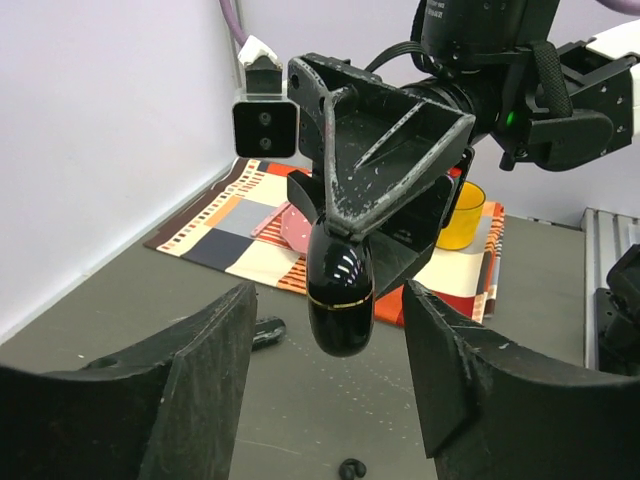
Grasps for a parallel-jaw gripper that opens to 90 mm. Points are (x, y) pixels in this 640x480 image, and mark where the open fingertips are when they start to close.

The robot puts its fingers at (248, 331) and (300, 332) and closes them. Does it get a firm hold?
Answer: Yes

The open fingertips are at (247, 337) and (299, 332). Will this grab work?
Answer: Yes

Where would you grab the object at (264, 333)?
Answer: [[254, 335], [294, 335]]

